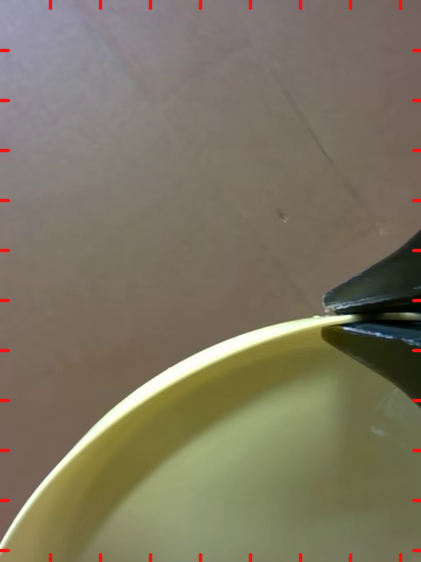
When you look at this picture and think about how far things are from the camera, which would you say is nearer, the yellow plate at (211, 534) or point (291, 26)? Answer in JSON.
{"answer": "yellow plate at (211, 534)"}

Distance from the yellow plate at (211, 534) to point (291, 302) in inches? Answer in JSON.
{"answer_in": 17.0}

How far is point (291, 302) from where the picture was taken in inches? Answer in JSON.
{"answer_in": 21.1}

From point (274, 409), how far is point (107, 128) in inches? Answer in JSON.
{"answer_in": 16.9}

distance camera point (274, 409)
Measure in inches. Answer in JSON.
{"answer_in": 4.7}

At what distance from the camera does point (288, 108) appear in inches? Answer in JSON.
{"answer_in": 19.5}

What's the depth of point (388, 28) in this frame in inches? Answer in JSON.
{"answer_in": 19.9}

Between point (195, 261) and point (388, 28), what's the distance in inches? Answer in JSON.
{"answer_in": 14.9}

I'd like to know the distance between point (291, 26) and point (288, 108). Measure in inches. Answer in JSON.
{"answer_in": 3.5}

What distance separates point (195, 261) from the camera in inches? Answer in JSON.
{"answer_in": 19.8}

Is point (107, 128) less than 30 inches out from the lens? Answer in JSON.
{"answer": true}

